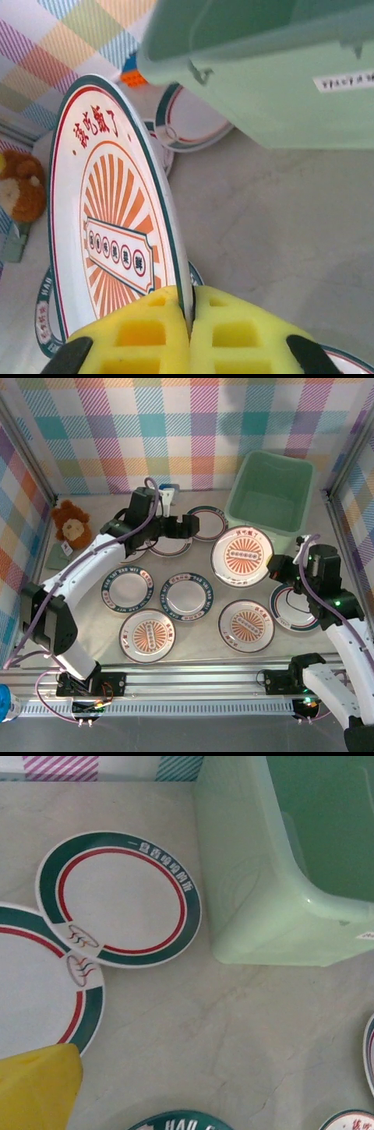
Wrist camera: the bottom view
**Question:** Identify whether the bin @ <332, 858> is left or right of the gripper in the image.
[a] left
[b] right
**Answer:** [b]

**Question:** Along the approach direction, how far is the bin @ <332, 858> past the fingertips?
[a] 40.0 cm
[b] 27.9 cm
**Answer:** [a]

